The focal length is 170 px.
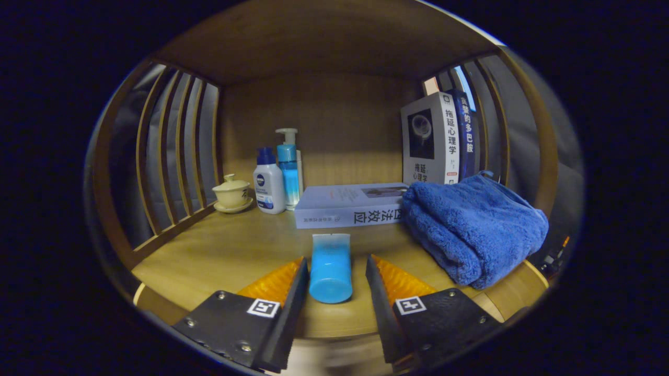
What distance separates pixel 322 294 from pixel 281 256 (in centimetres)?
8.9

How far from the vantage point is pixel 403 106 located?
1.081 feet

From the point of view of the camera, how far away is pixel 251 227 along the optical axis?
0.24 metres

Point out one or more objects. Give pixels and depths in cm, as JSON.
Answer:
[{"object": "blue tube", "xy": [330, 268], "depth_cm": 11.0}, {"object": "flat-lying book", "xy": [350, 204], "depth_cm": 25.1}, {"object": "pump bottle", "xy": [289, 166], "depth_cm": 31.4}, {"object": "lidded cup", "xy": [231, 192], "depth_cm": 28.9}, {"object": "white bottle", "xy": [268, 182], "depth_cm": 29.1}, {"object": "folded blue towel", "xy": [473, 230], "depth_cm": 10.0}]

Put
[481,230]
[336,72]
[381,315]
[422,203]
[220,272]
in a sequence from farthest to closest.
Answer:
[336,72] → [422,203] → [220,272] → [481,230] → [381,315]

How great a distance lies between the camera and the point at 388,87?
0.34 metres

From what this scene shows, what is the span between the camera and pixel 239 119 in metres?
0.33

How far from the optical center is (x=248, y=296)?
73 mm

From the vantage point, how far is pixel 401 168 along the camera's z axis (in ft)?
1.33

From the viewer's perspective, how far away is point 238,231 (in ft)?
0.74

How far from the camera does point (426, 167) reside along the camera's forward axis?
0.951ft

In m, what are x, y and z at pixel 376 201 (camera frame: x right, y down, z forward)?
(0.061, 0.011, 0.265)

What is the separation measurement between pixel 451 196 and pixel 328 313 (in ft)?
0.58

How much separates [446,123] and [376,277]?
268 mm

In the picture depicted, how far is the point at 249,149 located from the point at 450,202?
40.9 cm

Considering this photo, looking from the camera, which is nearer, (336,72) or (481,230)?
(481,230)

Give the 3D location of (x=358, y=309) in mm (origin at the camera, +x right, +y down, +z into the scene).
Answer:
(15, 95, 96)

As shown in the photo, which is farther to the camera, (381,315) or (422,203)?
(422,203)
